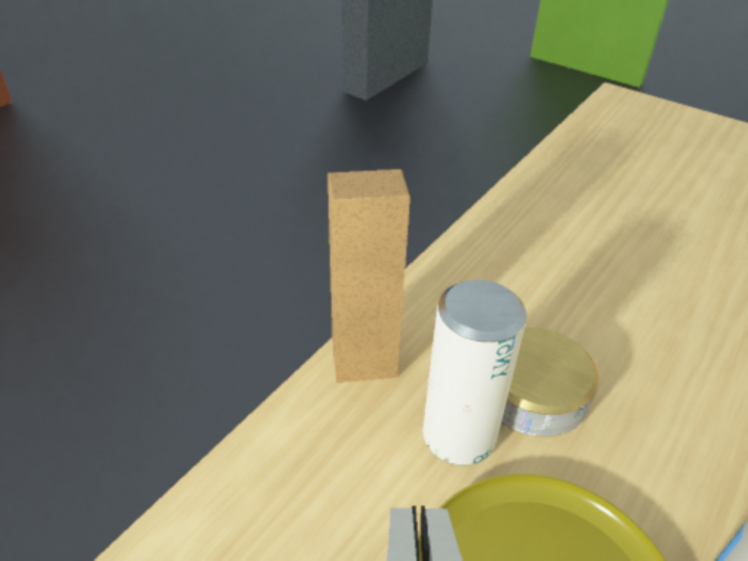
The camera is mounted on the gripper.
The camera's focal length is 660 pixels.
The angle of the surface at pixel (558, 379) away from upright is 90°.
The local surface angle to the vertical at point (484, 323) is 89°.
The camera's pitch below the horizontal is 42°.
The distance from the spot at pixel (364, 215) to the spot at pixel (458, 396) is 0.128 m.
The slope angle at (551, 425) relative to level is 90°.
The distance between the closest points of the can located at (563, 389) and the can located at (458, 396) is 0.005 m.
